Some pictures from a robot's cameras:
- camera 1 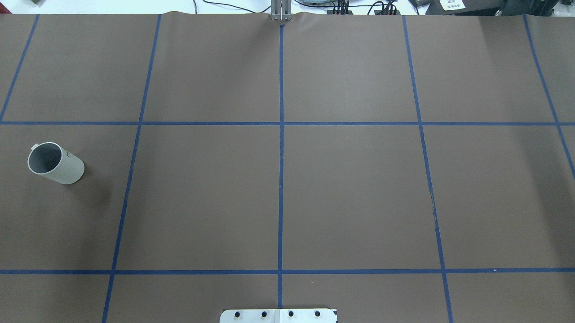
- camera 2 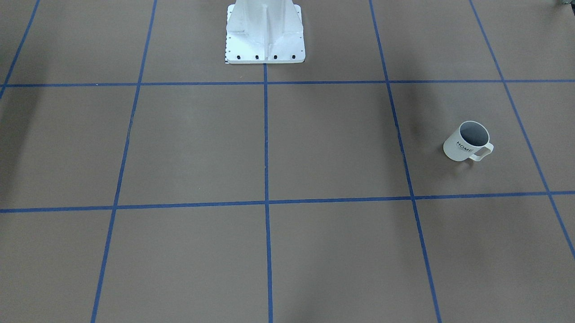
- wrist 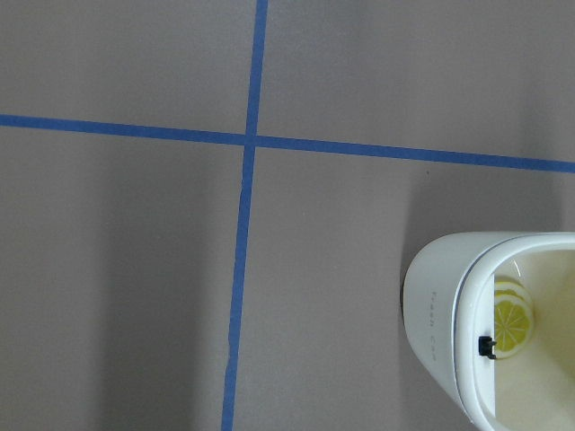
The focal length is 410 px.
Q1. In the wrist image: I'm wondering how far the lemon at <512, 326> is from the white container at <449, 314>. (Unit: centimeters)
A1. 14.9 centimetres

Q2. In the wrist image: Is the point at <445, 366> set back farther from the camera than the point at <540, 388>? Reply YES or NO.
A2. NO

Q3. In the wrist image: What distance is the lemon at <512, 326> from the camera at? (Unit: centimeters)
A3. 36.6 centimetres

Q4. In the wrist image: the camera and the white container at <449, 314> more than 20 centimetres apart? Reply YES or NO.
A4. YES

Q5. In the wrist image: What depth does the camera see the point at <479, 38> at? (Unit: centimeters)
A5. 38.3 centimetres

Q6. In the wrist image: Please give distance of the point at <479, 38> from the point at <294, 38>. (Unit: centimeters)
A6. 17.2 centimetres

